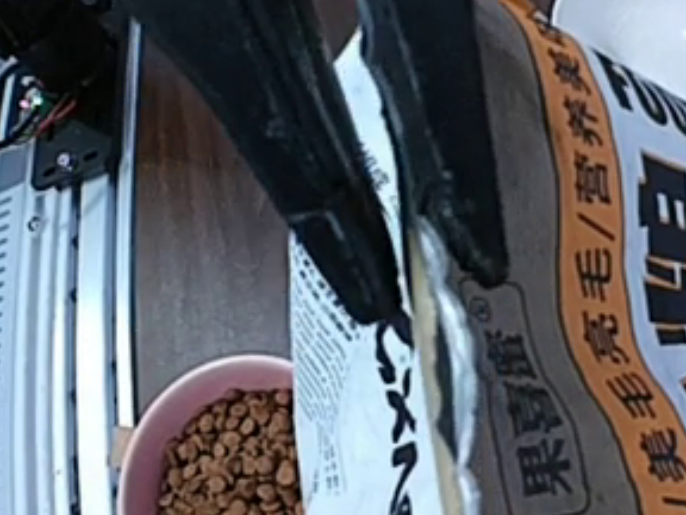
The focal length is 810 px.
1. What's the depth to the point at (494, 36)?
Approx. 14.6 centimetres
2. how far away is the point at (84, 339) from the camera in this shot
Approx. 46.8 centimetres
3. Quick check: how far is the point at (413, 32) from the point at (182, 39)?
Approx. 2.4 centimetres
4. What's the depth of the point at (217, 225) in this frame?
Approx. 47.1 centimetres
